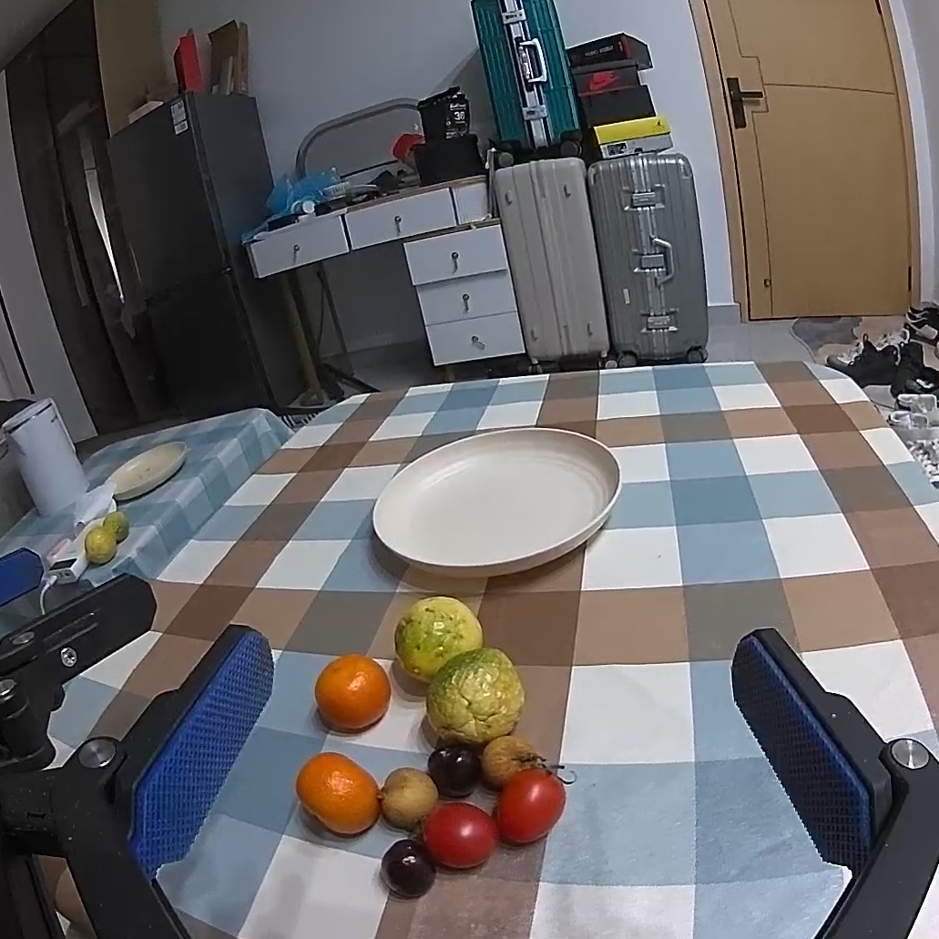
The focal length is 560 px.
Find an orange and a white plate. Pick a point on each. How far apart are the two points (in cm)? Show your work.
Orange: pixel (337, 789), depth ~ 21.4 cm
White plate: pixel (504, 501), depth ~ 46.5 cm
Gap across the image ~ 14.1 cm
Depth gap = 46.5 - 21.4 = 25.1 cm
Straight-line distance = sqrt(gap across the image**2 + depth gap**2) = sqrt(14.1**2 + 25.1**2) = 28.8 cm
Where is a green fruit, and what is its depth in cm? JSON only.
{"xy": [474, 699], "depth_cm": 24.6}
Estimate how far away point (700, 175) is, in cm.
203.5
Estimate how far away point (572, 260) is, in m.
1.805
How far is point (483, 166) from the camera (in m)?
1.777
